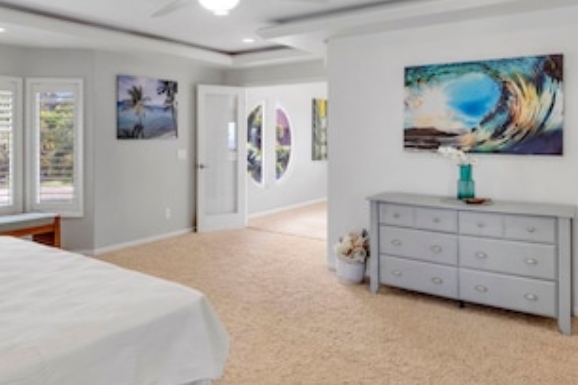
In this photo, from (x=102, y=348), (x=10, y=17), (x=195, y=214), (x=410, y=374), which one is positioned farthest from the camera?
(x=195, y=214)

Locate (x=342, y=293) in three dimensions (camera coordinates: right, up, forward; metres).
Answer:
(0.40, -0.81, 4.51)

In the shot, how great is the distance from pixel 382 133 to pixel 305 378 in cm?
253

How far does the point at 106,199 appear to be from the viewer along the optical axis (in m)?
5.51

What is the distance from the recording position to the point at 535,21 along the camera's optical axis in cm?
411

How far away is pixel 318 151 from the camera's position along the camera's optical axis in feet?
31.4

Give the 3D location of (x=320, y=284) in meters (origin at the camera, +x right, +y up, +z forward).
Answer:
(0.23, -0.78, 4.74)

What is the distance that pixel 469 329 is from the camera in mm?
3852

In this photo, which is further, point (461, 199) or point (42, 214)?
point (42, 214)

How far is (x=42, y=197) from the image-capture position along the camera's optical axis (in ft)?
17.2

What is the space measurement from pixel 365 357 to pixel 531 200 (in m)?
1.98

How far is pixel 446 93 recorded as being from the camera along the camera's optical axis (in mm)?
4453

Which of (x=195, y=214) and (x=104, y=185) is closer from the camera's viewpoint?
(x=104, y=185)

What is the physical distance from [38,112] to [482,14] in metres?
4.36

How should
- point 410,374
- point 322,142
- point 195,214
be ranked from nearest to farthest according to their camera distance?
point 410,374, point 195,214, point 322,142

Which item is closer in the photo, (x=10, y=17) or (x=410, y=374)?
(x=410, y=374)

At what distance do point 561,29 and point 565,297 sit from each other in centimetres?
193

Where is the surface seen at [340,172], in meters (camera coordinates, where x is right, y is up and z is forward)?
(0.46, 0.22, 5.04)

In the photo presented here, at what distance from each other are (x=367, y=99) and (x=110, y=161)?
9.45 feet

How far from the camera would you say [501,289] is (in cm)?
403

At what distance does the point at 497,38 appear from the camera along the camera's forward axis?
427 cm

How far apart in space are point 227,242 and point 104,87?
2.36 meters

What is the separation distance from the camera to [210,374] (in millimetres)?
2396
